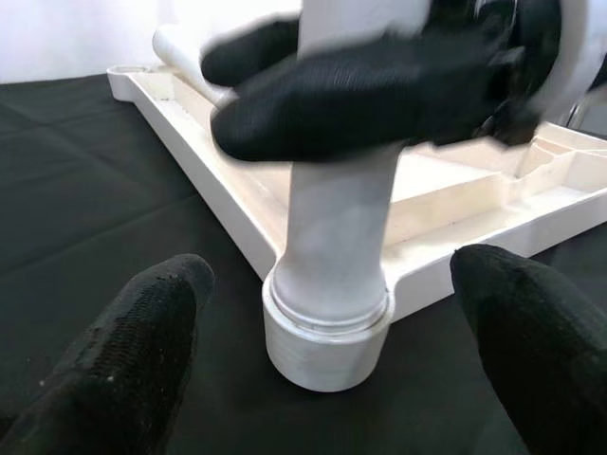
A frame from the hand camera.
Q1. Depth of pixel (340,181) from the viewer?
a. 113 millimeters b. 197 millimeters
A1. a

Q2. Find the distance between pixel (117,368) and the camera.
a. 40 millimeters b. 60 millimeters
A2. b

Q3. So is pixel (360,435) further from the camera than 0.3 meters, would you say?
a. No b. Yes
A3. a

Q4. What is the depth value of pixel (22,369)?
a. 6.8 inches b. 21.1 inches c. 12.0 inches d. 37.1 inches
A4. a

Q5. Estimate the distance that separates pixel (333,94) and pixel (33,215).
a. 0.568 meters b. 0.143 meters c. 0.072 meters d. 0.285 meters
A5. d

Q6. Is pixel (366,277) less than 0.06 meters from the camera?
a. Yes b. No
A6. b

